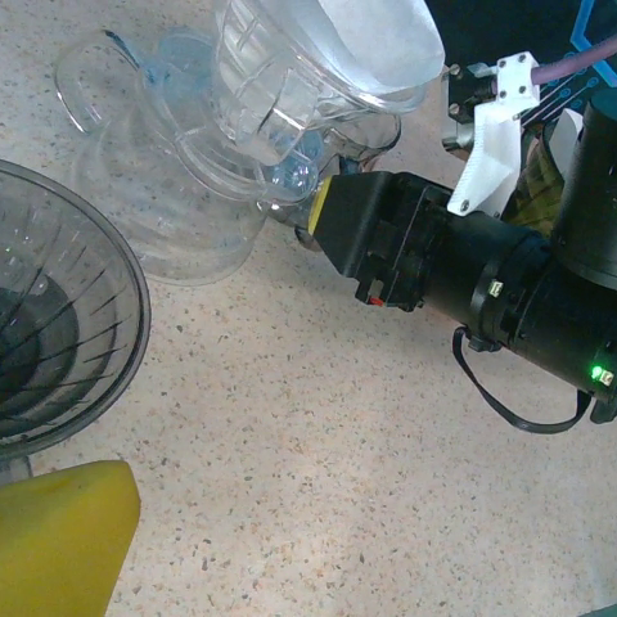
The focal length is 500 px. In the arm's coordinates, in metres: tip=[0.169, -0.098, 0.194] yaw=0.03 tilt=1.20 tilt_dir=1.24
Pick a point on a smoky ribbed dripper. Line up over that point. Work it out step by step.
Smoky ribbed dripper: at (28, 323)
Spot straight below the gripper: (82, 567)
Gap right in the picture ≈ -0.057 m
Gap up in the picture ≈ 0.081 m
Picture right, in the arm's axes = (cos(yaw), sin(yaw)) = (cos(0.03), sin(0.03)) = (1.000, 0.030)
Picture up, in the arm's axes = (-sin(yaw), cos(yaw)) = (-0.030, 1.000)
Move = gap right * picture right + gap up * picture up = -0.057 * (1.000, 0.030) + 0.081 * (-0.030, 1.000) = (-0.059, 0.079) m
Target = tip + move = (0.169, -0.098) + (-0.059, 0.079) = (0.110, -0.019) m
Distance to move = sqrt((-0.059)^2 + 0.079^2) = 0.099 m
Lined up before the move (within 0.02 m)? 0.099 >= 0.02, so no
